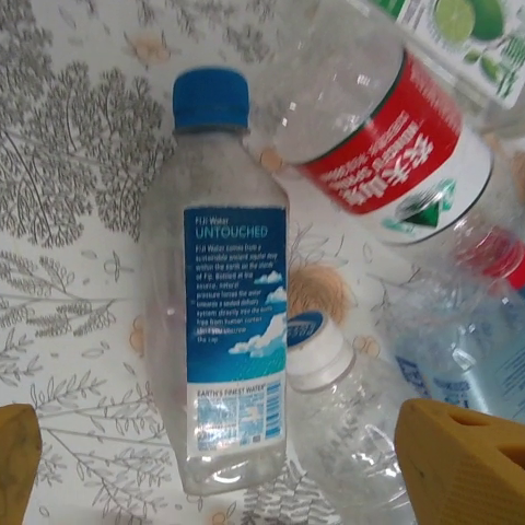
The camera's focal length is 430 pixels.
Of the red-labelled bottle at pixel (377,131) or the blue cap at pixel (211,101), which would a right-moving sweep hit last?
the red-labelled bottle

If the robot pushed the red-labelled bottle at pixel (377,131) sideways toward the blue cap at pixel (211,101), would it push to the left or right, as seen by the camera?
left

